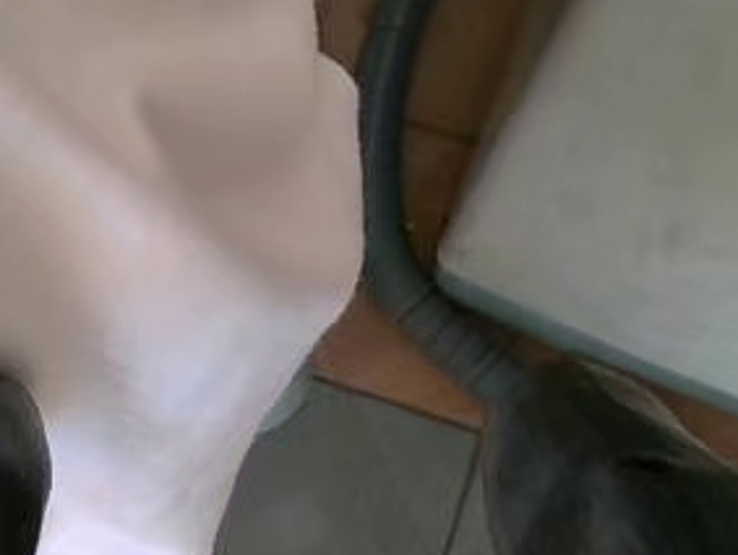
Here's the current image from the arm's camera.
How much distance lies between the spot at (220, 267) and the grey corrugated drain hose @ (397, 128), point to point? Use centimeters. 63.7 cm
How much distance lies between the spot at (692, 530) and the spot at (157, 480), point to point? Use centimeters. 7.6 cm
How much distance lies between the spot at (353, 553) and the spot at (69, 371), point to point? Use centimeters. 59.7 cm
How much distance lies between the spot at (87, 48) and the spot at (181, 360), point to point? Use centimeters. 3.7 cm
